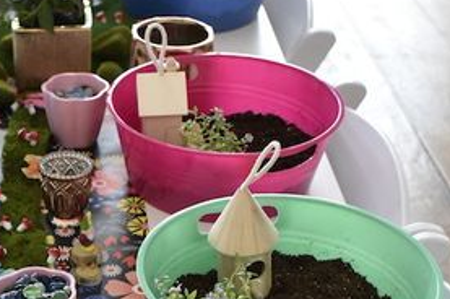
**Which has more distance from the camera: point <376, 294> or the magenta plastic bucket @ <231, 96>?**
the magenta plastic bucket @ <231, 96>

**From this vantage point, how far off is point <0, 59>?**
2.28 meters

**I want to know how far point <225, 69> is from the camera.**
2.12 meters

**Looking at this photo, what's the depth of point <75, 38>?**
2.20 meters

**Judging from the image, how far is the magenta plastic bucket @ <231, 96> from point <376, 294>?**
0.48 meters

